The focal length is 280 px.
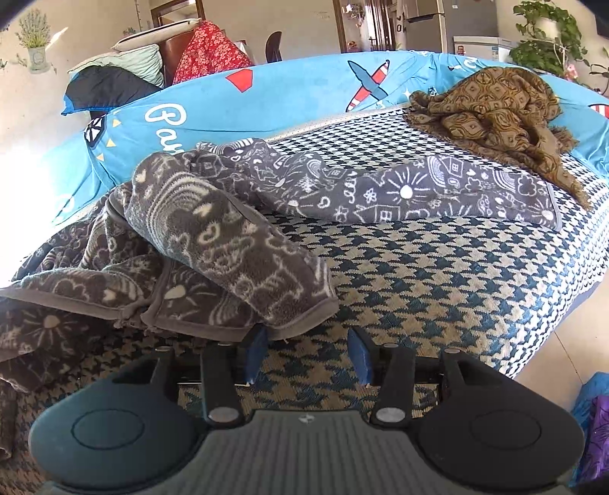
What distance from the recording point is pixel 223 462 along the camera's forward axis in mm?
42

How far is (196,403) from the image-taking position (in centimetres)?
14.7

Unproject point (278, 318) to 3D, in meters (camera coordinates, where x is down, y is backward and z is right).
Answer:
(0.028, -0.147, -0.014)

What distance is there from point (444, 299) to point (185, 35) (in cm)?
144.5

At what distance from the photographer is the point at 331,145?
0.458m

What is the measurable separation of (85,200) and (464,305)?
0.654m

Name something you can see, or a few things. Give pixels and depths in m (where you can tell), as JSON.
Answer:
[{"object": "grey fleece garment", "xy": [213, 229]}, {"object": "houndstooth sofa seat", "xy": [419, 274], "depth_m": 0.218}, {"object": "floor", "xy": [563, 343]}, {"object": "brown patterned cloth", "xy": [495, 110], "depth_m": 0.336}]

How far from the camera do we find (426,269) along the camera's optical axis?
8.74 inches

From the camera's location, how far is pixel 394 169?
293 mm

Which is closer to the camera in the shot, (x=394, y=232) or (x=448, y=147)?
(x=394, y=232)

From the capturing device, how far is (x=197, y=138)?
0.500 metres

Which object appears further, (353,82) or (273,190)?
(353,82)

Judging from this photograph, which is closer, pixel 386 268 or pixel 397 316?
pixel 397 316

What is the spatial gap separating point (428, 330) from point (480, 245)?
0.361ft

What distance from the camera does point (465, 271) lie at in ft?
0.702

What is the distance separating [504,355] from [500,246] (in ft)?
0.340

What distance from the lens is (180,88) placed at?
46.2 cm

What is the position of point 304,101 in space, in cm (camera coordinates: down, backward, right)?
(-35.5, -54.8, -0.3)
